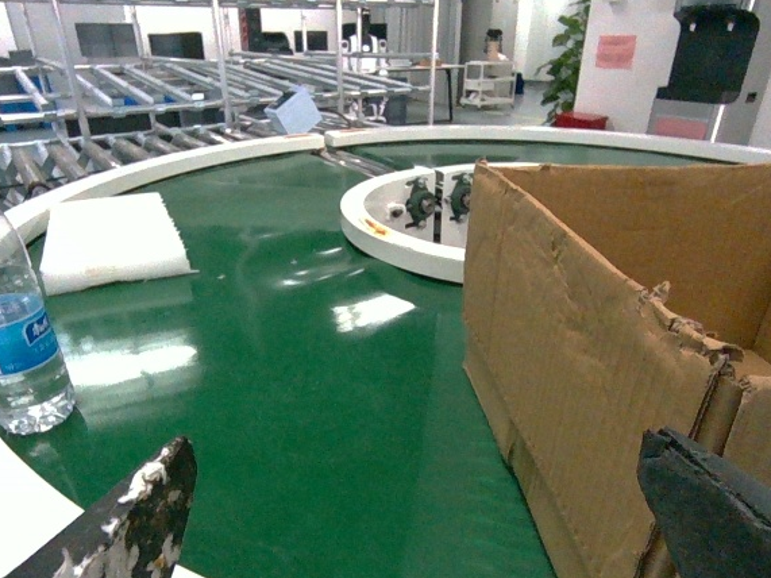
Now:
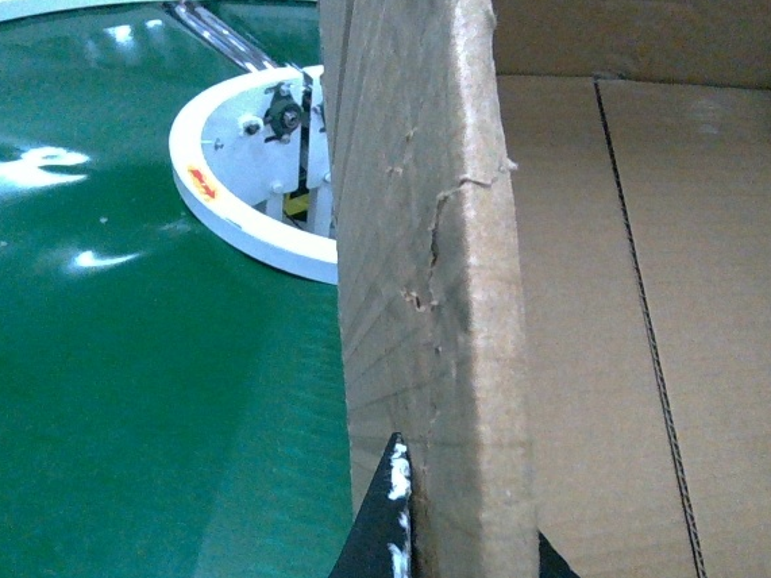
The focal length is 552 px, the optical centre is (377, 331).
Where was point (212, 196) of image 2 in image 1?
[383, 233]
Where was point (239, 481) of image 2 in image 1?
[444, 404]
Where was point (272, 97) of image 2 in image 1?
[411, 189]
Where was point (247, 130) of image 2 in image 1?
[393, 213]
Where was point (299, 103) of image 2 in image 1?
[433, 193]
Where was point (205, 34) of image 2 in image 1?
[347, 164]
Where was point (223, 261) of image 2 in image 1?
[395, 280]
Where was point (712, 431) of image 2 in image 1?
out of view
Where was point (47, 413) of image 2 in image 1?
[276, 365]
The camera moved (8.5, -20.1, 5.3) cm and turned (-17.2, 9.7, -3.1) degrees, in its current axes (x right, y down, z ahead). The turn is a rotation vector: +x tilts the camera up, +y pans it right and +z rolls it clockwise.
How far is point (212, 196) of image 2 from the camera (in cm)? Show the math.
Same point in image 1: (383, 233)
Lens distortion: small
Corrected for the turn = (383, 233) rotated by (17.2, -9.7, 3.1) degrees = (295, 41)
Disparity in y = 41 - 196 = -155 px
Pixels from centre = 41 - 331 = -290 px
Depth = (focal length * move down - pixels from centre * move ahead) / disparity = (552 * (-20.1) - (-290) * 5.3) / (-155) = (-11095.2 - (-1537)) / (-155) = -9558.2 / (-155) = 61.7 cm
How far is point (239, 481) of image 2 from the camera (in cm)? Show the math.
Same point in image 1: (444, 404)
Lens distortion: small
Corrected for the turn = (444, 404) rotated by (17.2, -9.7, 3.1) degrees = (350, 238)
Disparity in y = 238 - 481 = -243 px
Pixels from centre = 238 - 331 = -93 px
Depth = (focal length * move down - pixels from centre * move ahead) / disparity = (552 * (-20.1) - (-93) * 5.3) / (-243) = (-11095.2 - (-492.9)) / (-243) = -10602.3 / (-243) = 43.6 cm
